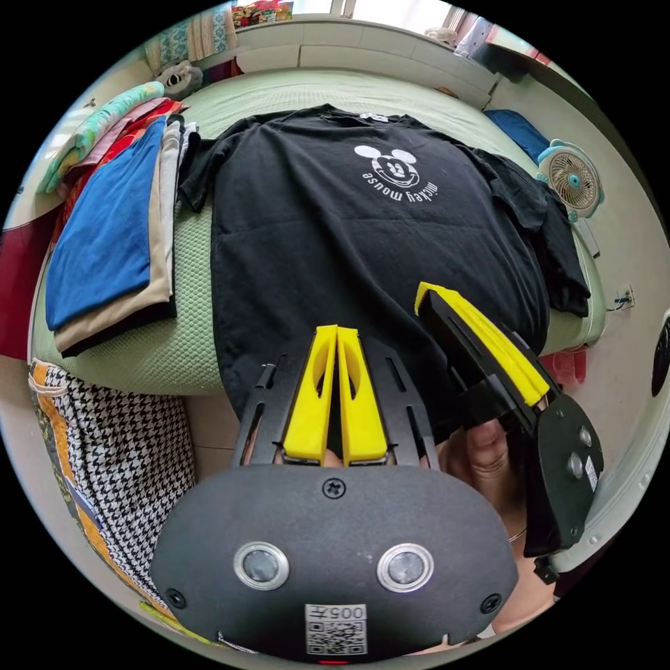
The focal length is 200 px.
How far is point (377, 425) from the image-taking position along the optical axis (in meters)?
0.071

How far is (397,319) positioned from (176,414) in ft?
2.306

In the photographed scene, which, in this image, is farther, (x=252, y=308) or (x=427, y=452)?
(x=252, y=308)

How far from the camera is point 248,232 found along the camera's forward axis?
0.667ft

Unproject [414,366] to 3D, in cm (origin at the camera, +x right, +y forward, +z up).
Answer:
(8.3, 20.2, -2.9)

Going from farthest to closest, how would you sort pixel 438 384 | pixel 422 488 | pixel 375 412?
pixel 438 384
pixel 375 412
pixel 422 488

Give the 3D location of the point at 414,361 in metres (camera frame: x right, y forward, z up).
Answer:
(0.084, 0.202, -0.024)

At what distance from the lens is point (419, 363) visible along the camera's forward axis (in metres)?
0.201

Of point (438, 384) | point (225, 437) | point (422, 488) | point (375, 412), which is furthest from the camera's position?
point (225, 437)

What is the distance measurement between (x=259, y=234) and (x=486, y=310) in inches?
11.98

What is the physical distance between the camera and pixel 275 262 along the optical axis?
0.203 m

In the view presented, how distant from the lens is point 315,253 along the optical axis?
20.6 centimetres

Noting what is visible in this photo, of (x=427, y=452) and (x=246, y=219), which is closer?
(x=427, y=452)

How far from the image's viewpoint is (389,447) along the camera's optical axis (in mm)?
65

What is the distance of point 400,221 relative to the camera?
22.3cm

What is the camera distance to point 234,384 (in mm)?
196

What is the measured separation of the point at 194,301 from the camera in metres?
0.195

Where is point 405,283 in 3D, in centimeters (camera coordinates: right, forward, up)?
(7.7, 20.9, 6.3)

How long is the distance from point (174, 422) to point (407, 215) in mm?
788

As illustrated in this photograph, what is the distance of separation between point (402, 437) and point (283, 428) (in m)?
0.045

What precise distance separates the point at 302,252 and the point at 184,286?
15.5cm

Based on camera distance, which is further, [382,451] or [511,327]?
[511,327]

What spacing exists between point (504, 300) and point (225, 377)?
1.259ft
